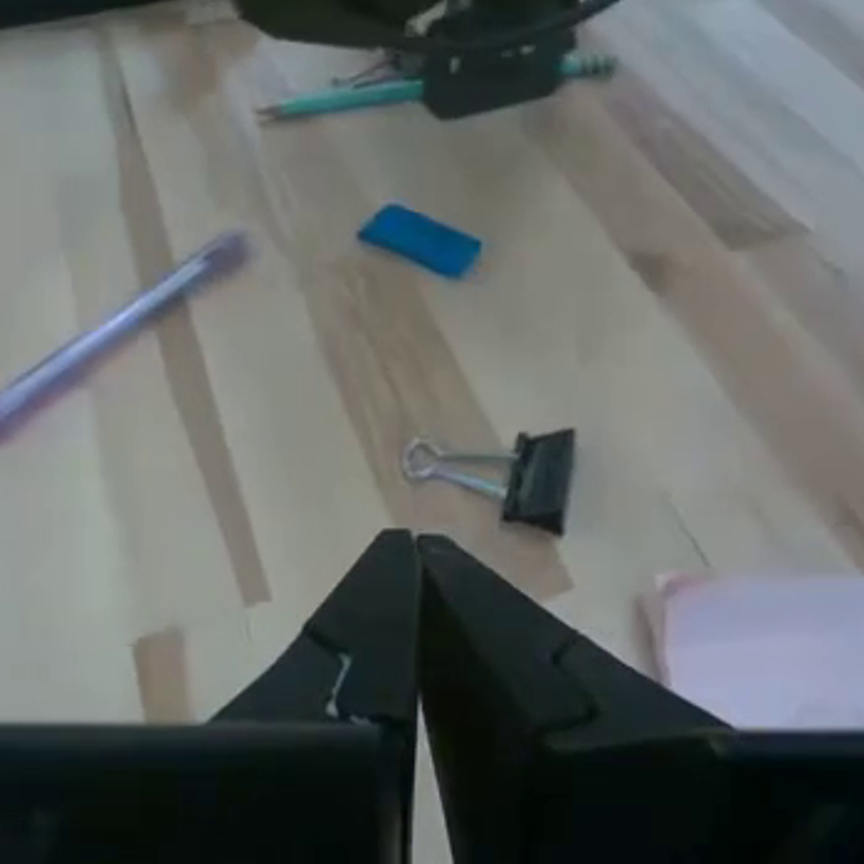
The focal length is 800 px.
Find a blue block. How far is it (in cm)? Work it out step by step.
Position in the image: (420, 238)
Endpoints: (370, 217), (476, 264)
Size in pixels = sqrt((476 - 370)^2 + (264 - 217)^2) = 116 px
Real size: about 5.0 cm
Distance from the camera = focal length * real size / size in pixels = 800 * 5.0 / 116 = 34.5 cm
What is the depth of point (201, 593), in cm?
24.7
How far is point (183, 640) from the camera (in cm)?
23.9
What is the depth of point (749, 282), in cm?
32.1
